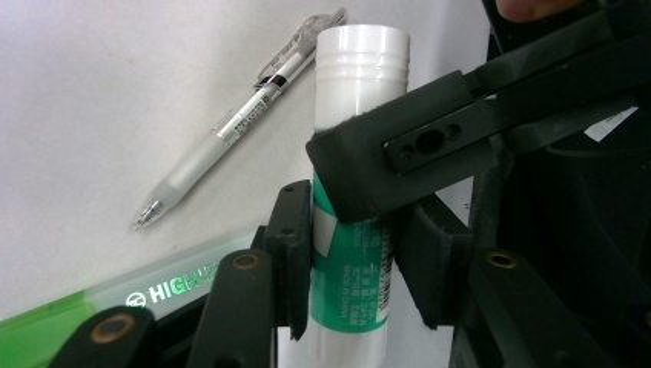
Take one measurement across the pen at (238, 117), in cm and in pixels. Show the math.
Real span ≈ 1.2 cm
Edges: (230, 110), (249, 127)
Apparent span = √((249 − 230)² + (127 − 110)²) = 25 px
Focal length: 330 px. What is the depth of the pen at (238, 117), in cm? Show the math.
Depth = focal length × real span ÷ apparent span = 330 × 1.2 ÷ 25 = 15.8 cm
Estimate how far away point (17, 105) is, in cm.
14.9
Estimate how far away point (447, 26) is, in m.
0.198
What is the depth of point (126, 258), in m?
0.147
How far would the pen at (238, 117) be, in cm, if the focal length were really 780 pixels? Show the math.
Depth = focal length × real span ÷ apparent span = 780 × 1.2 ÷ 25 = 37.4 cm
